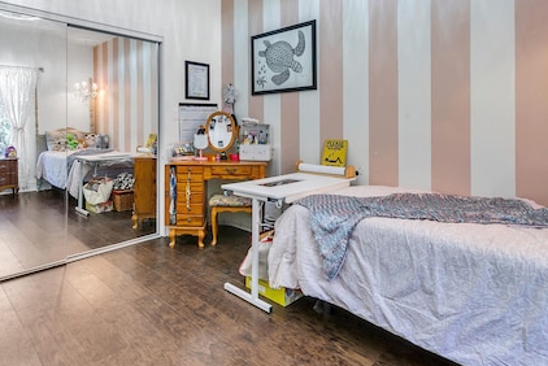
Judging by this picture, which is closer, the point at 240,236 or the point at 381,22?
the point at 381,22

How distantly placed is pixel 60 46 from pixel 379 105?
2.64m

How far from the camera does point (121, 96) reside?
383 cm

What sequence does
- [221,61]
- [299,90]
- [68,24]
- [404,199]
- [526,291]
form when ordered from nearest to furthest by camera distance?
[526,291], [404,199], [68,24], [299,90], [221,61]

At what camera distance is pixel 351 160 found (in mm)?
3067

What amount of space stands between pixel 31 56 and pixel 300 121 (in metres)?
2.39

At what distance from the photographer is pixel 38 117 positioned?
9.47ft

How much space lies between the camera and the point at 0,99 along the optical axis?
2.65 m

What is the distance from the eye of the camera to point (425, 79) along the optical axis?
2.66 m

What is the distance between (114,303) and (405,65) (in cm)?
263

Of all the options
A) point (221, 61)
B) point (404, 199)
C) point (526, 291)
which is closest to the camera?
point (526, 291)

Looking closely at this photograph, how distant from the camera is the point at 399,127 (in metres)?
2.81

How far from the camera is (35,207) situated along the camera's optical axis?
3096 mm

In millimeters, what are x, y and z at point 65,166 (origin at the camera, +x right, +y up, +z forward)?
(-1988, 157, 3171)

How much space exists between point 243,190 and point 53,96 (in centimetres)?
200

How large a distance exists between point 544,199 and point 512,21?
109 cm

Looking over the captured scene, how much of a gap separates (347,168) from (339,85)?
28.5 inches

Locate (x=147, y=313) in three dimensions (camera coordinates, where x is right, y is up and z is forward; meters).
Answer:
(-0.78, -0.79, 2.12)

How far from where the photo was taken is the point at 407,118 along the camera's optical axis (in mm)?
2761

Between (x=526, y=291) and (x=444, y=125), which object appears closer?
(x=526, y=291)

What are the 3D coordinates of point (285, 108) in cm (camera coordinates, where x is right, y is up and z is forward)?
(9, 73, 348)

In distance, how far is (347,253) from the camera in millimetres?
1914

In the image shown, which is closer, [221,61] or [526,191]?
[526,191]
